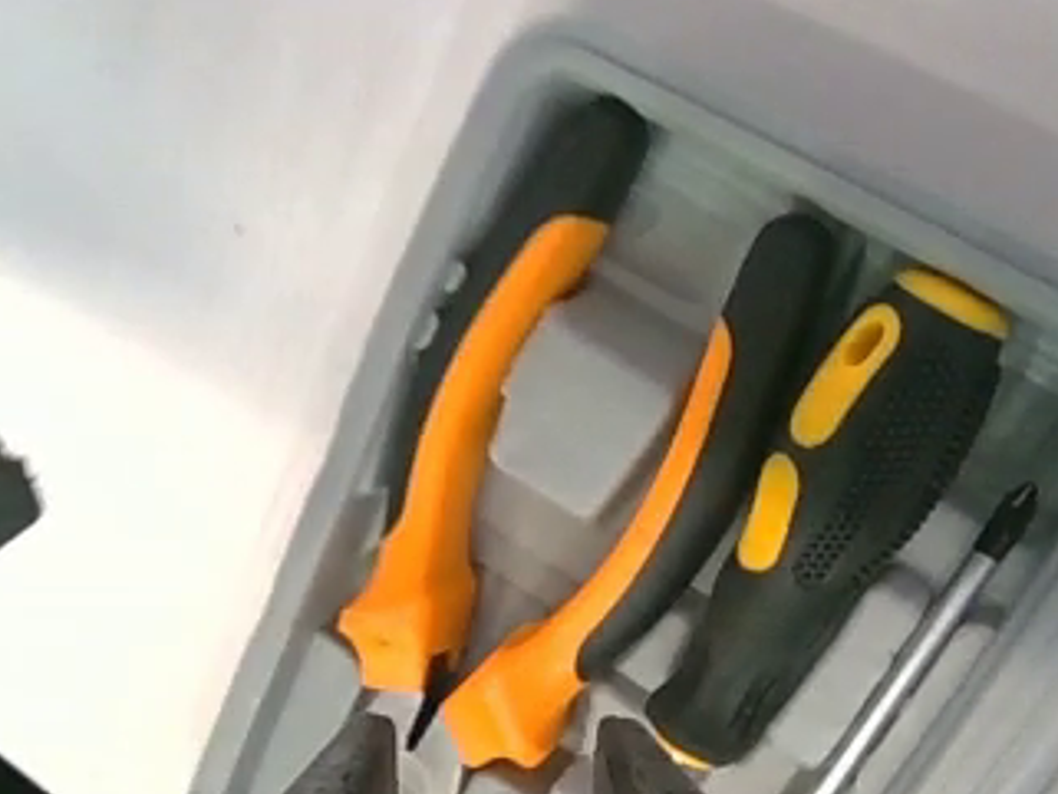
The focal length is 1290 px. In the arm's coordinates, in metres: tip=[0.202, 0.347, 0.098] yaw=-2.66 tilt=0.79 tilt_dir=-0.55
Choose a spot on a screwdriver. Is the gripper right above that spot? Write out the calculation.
Screwdriver: at (881, 426)
Where the gripper would land: (682, 611)
Error right in the image ≈ 0.030 m
Error up in the image ≈ 0.032 m
Image right, in the arm's axes = (cos(yaw), sin(yaw)) = (cos(-2.66), sin(-2.66)) = (-0.886, -0.463)
Image up, in the arm's axes = (-sin(yaw), cos(yaw)) = (0.463, -0.886)
Move = error right × image right + error up × image up = 0.030 × (-0.886, -0.463) + 0.032 × (0.463, -0.886) = (-0.012, -0.042) m
Target = tip + move = (0.202, 0.347) + (-0.012, -0.042) = (0.190, 0.305) m
Length of the move = √((-0.012)² + (-0.042)²) = 0.044 m
Lined up (within 0.02 m)? 0.044 ≥ 0.02, so no
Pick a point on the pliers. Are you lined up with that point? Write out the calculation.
Pliers: at (545, 232)
Where the gripper would land: (682, 611)
Error right in the image ≈ -0.025 m
Error up in the image ≈ 0.059 m
Image right, in the arm's axes = (cos(yaw), sin(yaw)) = (cos(-2.66), sin(-2.66)) = (-0.886, -0.463)
Image up, in the arm's axes = (-sin(yaw), cos(yaw)) = (0.463, -0.886)
Move = error right × image right + error up × image up = -0.025 × (-0.886, -0.463) + 0.059 × (0.463, -0.886) = (0.049, -0.041) m
Target = tip + move = (0.202, 0.347) + (0.049, -0.041) = (0.251, 0.306) m
Length of the move = √(0.049² + (-0.041)²) = 0.064 m
Lined up (within 0.02 m)? 0.064 ≥ 0.02, so no
